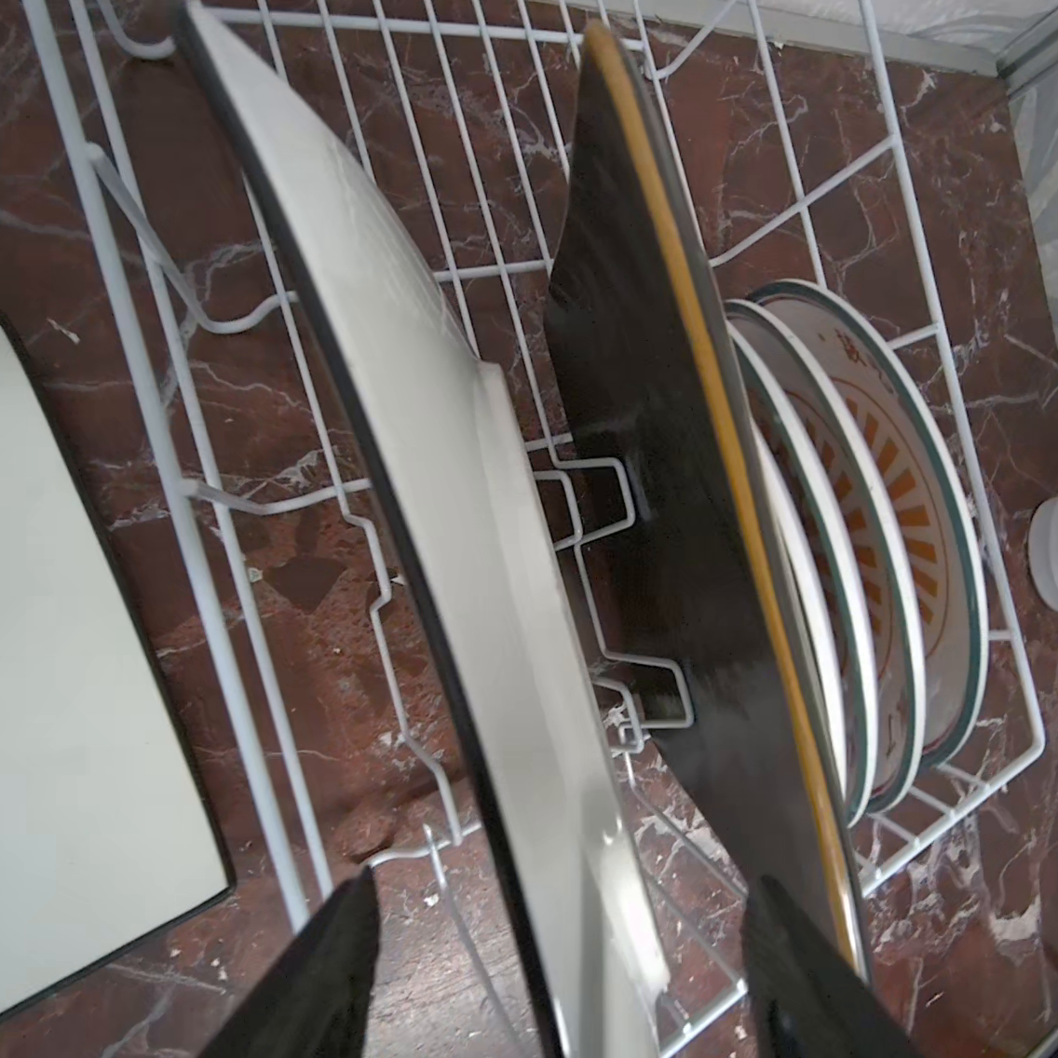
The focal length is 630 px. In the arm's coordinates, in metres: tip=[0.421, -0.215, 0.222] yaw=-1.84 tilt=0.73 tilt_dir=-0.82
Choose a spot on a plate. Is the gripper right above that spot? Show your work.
Plate: at (901, 432)
Spot straight below the gripper: (554, 919)
Offset right in the picture ≈ 0.132 m
Offset up in the picture ≈ 0.099 m
Picture right, in the arm's axes = (cos(yaw), sin(yaw)) = (cos(-1.84), sin(-1.84)) = (-0.266, -0.964)
Picture up, in the arm's axes = (-sin(yaw), cos(yaw)) = (0.964, -0.266)
Move = offset right × picture right + offset up × picture up = 0.132 × (-0.266, -0.964) + 0.099 × (0.964, -0.266) = (0.060, -0.154) m
Goal = tip + move = (0.421, -0.215) + (0.060, -0.154) = (0.481, -0.369) m
Distance to move = √(0.060² + (-0.154)²) = 0.165 m
Lined up (within 0.02 m)? 0.165 ≥ 0.02, so no
